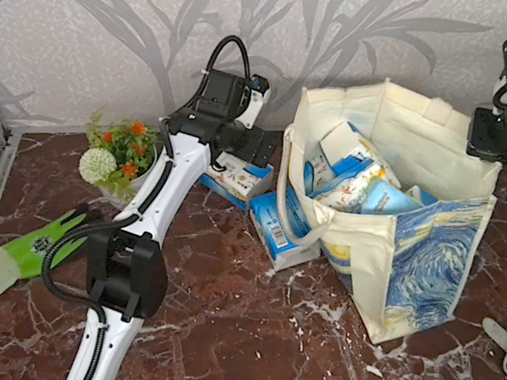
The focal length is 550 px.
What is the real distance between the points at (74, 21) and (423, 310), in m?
0.83
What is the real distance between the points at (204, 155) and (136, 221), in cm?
15.4
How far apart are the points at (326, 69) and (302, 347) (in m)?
0.58
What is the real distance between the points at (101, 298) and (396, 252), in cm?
41.3
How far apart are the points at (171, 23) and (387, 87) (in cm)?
44.0
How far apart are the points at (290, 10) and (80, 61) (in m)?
0.44
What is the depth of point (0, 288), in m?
0.97
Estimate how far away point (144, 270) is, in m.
0.68
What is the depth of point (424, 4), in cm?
104.4
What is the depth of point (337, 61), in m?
1.15
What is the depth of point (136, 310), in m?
0.70
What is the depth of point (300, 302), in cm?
96.8
